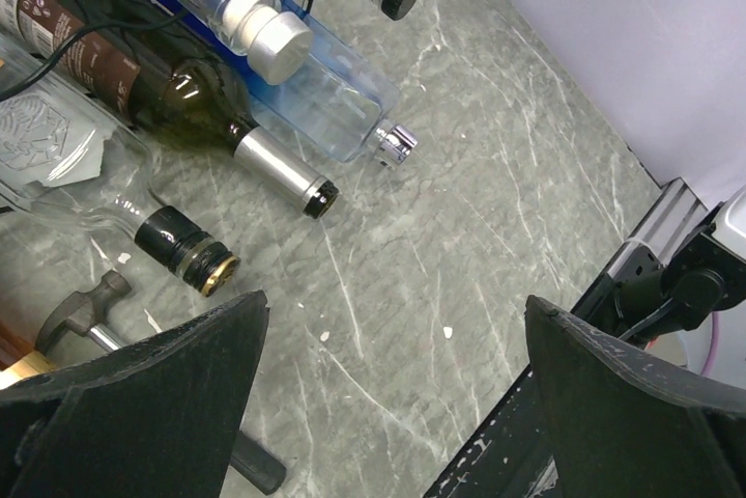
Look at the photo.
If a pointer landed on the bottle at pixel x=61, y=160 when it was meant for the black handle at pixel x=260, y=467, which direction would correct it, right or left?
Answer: Right.
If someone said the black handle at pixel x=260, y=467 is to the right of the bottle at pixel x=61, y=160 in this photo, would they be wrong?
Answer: No.
